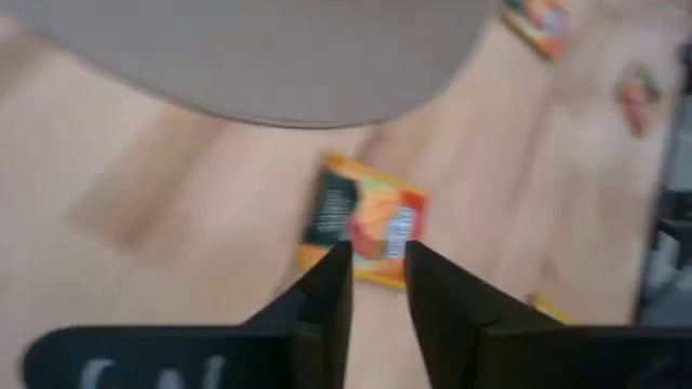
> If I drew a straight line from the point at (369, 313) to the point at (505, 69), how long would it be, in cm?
It's about 22.2 centimetres.
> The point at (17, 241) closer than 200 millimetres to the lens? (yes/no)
yes
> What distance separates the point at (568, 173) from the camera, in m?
Roughly 0.313 metres from the viewpoint.
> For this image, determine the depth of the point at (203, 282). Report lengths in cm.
Close to 16.1 centimetres.
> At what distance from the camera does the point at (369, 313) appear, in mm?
Looks like 202 millimetres.
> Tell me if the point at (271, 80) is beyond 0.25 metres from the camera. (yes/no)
no
